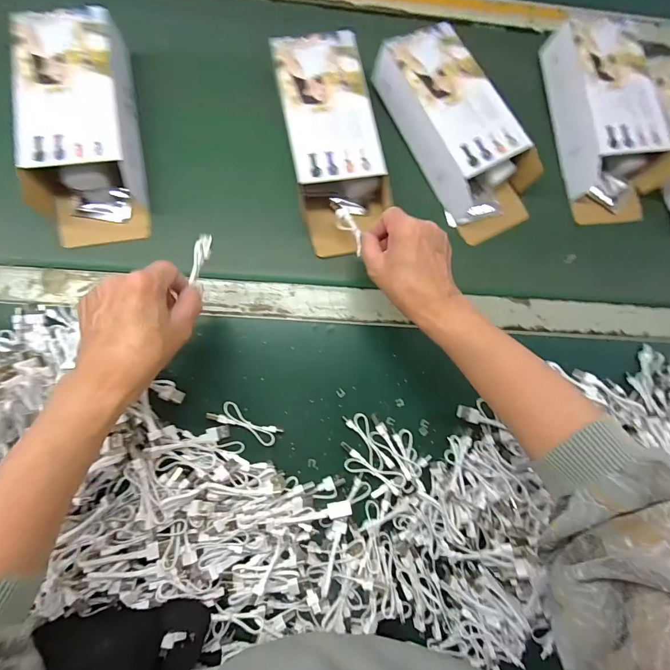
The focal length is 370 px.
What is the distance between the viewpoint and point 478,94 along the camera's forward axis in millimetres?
434

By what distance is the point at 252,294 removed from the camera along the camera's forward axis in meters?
0.419

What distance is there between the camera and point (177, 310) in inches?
11.93

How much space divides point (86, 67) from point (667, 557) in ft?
2.131

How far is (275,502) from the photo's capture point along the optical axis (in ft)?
1.194

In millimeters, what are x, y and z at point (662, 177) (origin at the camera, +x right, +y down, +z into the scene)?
(414, -199, 462)

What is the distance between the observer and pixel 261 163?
0.501 m

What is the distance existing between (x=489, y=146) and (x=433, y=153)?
6.2cm

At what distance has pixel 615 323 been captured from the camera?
1.455 ft

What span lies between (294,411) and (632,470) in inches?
11.28

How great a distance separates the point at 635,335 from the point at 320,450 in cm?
40.6

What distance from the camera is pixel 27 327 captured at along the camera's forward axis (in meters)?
0.365

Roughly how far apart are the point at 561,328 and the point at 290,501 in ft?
1.216

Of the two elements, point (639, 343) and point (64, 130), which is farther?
point (639, 343)

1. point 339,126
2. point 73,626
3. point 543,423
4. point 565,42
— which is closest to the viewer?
point 543,423

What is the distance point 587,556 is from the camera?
255 mm

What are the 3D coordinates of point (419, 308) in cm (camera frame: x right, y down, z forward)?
(7.3, -2.3, 31.9)

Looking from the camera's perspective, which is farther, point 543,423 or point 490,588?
point 490,588

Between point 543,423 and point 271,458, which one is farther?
point 271,458

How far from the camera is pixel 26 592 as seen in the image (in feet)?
0.795

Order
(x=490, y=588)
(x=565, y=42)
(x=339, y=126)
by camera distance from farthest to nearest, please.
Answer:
(x=565, y=42), (x=339, y=126), (x=490, y=588)

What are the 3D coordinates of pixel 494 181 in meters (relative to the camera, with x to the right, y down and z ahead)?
(0.197, -0.190, 0.453)

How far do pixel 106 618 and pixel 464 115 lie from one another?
628 mm
